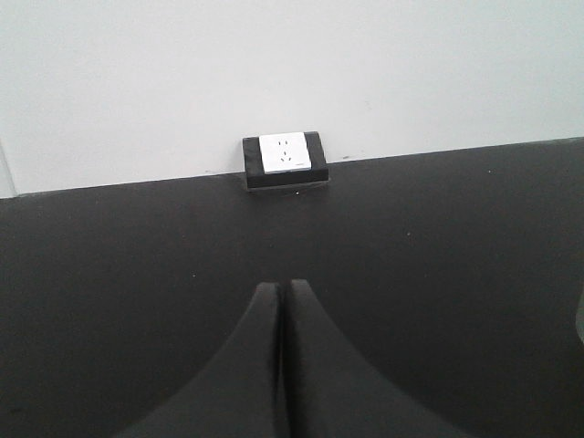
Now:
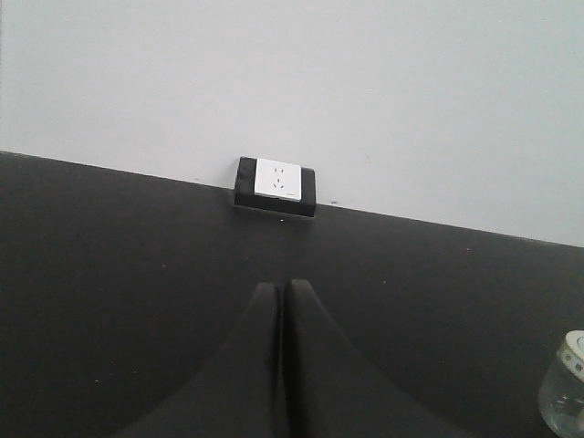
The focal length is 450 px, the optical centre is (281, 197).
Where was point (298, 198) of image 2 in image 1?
[308, 166]
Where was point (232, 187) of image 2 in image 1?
[243, 170]
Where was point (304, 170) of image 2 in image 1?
[307, 135]
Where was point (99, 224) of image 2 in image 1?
[126, 247]
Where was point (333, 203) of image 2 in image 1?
[345, 159]
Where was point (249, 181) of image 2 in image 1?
[256, 161]
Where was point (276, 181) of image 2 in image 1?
[283, 154]
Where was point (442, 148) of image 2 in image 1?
[442, 74]
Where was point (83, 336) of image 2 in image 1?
[135, 367]
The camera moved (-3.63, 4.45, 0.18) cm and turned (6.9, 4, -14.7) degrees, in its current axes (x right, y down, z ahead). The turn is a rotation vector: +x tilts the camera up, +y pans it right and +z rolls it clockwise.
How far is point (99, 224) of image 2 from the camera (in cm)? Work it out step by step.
Match in image 1: (126, 247)
Lens distortion: small
Without the rotation = (126, 247) rotated by (-6.9, -4, 14.7) degrees = (72, 257)
Parallax in y = 257 - 224 = 33 px
Pixels from centre = 257 - 197 = 60 px
Depth = (focal length · move down - pixels from centre · move ahead) / parallax = (450 · 4.45 - 60 · 0.18) / 33 = (2002.5 - 10.8) / 33 = 1991.7 / 33 = 60.4 cm
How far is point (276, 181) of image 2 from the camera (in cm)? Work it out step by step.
Match in image 1: (283, 154)
Lens distortion: small
Without the rotation = (283, 154) rotated by (-6.9, -4, 14.7) degrees = (256, 206)
Parallax in y = 206 - 181 = 25 px
Pixels from centre = 206 - 197 = 9 px
Depth = (focal length · move down - pixels from centre · move ahead) / parallax = (450 · 4.45 - 9 · 0.18) / 25 = (2002.5 - 1.62) / 25 = 2000.88 / 25 = 80.0 cm
